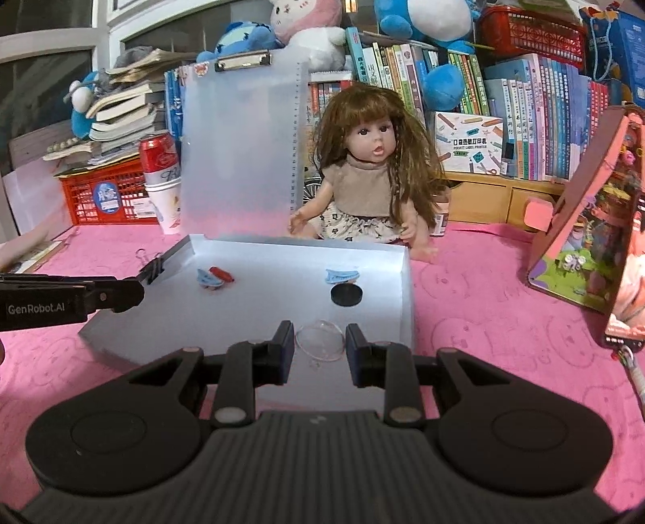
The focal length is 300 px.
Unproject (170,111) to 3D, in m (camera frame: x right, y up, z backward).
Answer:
(-0.278, 0.273, -0.463)

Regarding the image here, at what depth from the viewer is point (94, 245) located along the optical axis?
481mm

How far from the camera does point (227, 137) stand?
44.8 cm

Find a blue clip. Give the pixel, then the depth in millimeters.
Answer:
(342,275), 339 millimeters

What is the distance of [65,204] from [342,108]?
745 millimetres

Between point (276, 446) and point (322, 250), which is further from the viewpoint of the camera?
point (322, 250)

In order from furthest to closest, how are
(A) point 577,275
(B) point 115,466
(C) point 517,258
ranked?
(C) point 517,258, (A) point 577,275, (B) point 115,466

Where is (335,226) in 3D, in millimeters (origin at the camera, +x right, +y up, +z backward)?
(25, 47, -454)

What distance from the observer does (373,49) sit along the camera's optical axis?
0.42 meters

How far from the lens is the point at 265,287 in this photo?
1.109 feet

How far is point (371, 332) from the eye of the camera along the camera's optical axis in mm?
271

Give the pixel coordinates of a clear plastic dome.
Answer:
(320, 341)

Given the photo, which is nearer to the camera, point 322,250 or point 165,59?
point 322,250

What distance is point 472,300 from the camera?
302 millimetres

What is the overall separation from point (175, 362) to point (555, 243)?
0.37 m

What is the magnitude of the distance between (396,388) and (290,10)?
0.63 m

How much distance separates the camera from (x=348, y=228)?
1.480 feet

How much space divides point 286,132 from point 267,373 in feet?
1.34

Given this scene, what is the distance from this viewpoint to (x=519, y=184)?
40.7cm

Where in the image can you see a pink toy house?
[593,226]

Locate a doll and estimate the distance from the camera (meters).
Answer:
(373,177), 0.394 meters
